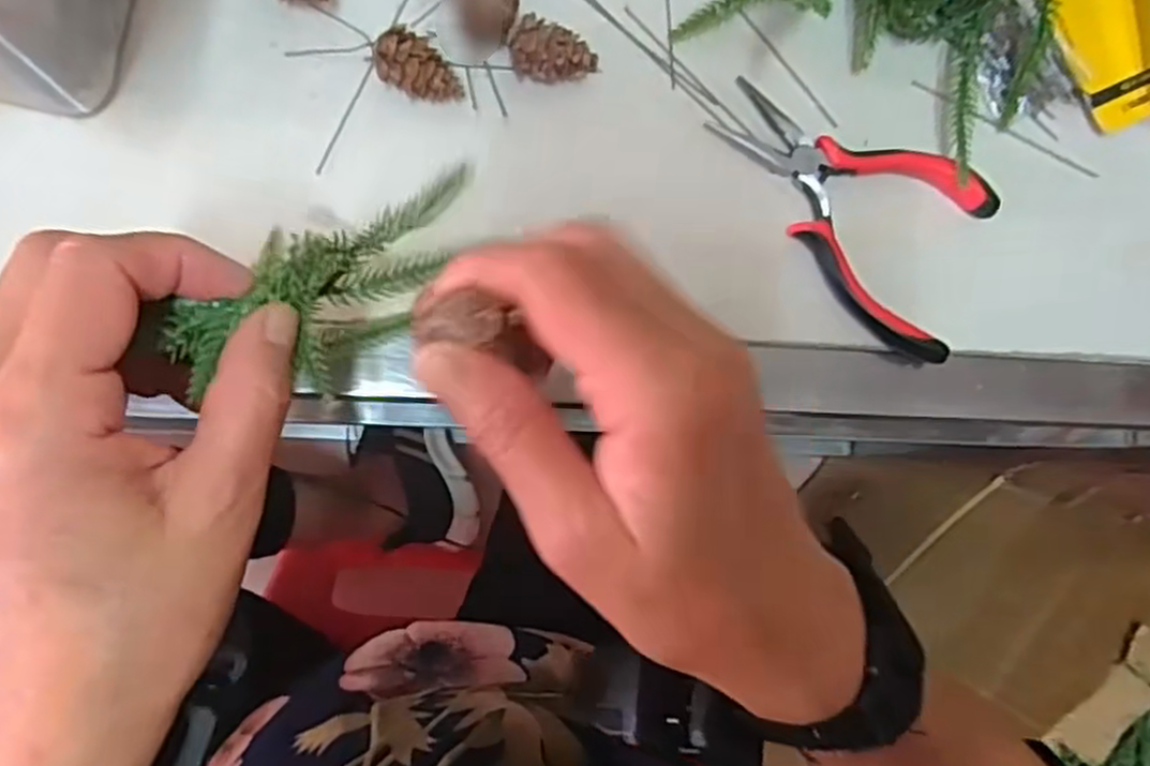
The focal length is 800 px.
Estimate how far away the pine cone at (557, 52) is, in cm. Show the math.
Opposite edges: (509, 33), (596, 71)
Actual size parallel to the image plane: about 3.9 cm
Size in the image = sqrt((596 - 509)^2 + (71 - 33)^2) = 95 px
Distance = focal length * actual size / size in the image = 800 * 3.9 / 95 = 32.8 cm
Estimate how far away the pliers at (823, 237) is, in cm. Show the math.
Opposite edges: (740, 89), (993, 189)
Actual size parallel to the image plane: about 11.8 cm
Size in the image = sqrt((993 - 740)^2 + (189 - 89)^2) = 272 px
Distance = focal length * actual size / size in the image = 800 * 11.8 / 272 = 34.7 cm
